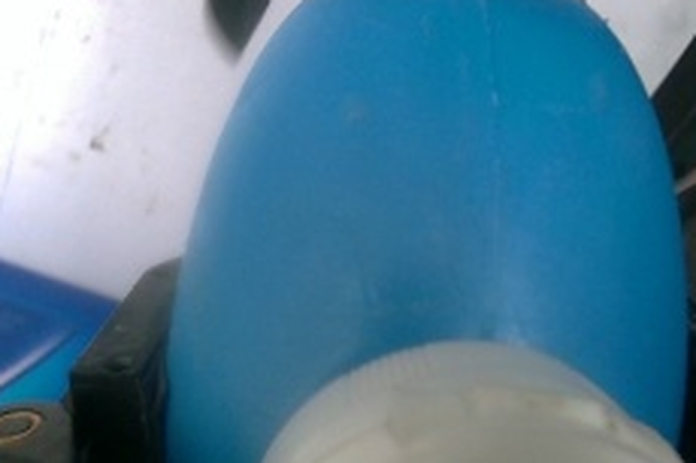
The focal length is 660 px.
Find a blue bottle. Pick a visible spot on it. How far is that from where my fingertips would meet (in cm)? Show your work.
Where the fingertips would meet: at (383, 301), depth ~ 11.4 cm
Blue bottle: at (440, 189), depth ~ 7.0 cm
Forward = object depth - fingertip depth = 7.0 - 11.4 = -4.4 cm
Right of the fingertips ~ 0.2 cm
Down from the fingertips ~ -1.5 cm
Distance = sqrt(forward**2 + right**2 + down**2) = sqrt((-4.4)**2 + 0.2**2 + (-1.5)**2) = 4.7 cm
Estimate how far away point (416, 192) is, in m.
0.070
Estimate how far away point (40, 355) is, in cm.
28.4
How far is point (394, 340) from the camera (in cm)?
6.7
